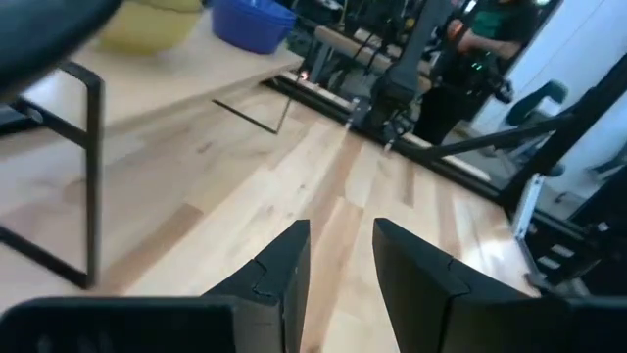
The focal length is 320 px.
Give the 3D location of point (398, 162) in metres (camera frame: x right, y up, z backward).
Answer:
(0.190, 0.039, -0.732)

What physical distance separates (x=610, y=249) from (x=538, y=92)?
3.395 meters

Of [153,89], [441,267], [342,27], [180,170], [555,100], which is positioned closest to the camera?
[441,267]

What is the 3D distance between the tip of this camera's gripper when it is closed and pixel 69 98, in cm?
20.3

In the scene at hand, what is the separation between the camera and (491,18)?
7.816ft

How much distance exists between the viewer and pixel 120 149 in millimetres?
404

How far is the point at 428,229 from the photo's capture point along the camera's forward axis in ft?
1.781

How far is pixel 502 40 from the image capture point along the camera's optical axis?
2330mm

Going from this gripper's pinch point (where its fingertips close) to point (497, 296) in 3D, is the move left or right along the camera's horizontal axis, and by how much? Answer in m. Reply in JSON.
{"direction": "right", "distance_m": 0.023}

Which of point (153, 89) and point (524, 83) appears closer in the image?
point (153, 89)

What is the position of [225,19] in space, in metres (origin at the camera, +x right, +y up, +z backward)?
(-0.116, 0.207, -0.407)

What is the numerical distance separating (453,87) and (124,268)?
7.559ft

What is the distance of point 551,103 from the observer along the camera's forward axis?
133.58 inches

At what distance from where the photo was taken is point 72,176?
341mm

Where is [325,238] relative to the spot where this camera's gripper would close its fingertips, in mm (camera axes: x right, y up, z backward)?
(3, -60, -313)

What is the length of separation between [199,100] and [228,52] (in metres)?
0.149

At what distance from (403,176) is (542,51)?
3.873 metres

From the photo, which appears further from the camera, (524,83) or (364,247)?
(524,83)

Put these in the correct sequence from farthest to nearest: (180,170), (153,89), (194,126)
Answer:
1. (194,126)
2. (180,170)
3. (153,89)

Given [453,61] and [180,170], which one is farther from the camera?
[453,61]

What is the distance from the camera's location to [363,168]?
63.4 cm

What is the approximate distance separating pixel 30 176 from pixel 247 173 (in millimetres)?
242

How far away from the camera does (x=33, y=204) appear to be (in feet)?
0.973

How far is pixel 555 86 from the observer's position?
3407mm

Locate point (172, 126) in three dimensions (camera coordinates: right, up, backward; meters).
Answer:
(-0.223, 0.083, -0.494)

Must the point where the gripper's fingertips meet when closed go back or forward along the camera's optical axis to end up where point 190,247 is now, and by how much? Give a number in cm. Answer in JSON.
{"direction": "forward", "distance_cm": 21.8}

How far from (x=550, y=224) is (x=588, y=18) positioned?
3815mm
